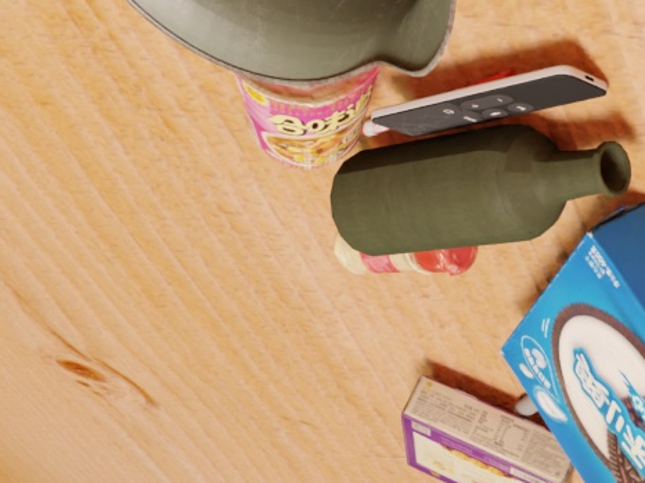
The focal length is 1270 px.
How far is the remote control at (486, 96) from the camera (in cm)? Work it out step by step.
Opposite edges: (364, 131), (598, 78)
Actual size parallel to the image plane ≈ 13.9 cm
Apparent size = √((598 - 364)² + (131 - 78)²) = 240 px
Depth = focal length × actual size / apparent size = 1270 × 13.9 / 240 = 73.6 cm
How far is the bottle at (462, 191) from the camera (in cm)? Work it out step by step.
Opposite edges: (330, 203), (630, 170)
Actual size parallel to the image plane ≈ 18.3 cm
Apparent size = √((630 - 330)² + (203 - 170)²) = 302 px
Depth = focal length × actual size / apparent size = 1270 × 18.3 / 302 = 77.0 cm
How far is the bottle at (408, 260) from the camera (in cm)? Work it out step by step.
Opposite edges: (333, 252), (474, 262)
Actual size parallel to the image plane ≈ 9.9 cm
Apparent size = √((474 - 333)² + (262 - 252)²) = 141 px
Depth = focal length × actual size / apparent size = 1270 × 9.9 / 141 = 89.2 cm
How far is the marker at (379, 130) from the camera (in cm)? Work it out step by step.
Opposite edges: (364, 136), (509, 70)
Actual size parallel to the image plane ≈ 9.8 cm
Apparent size = √((509 - 364)² + (136 - 70)²) = 159 px
Depth = focal length × actual size / apparent size = 1270 × 9.8 / 159 = 78.3 cm
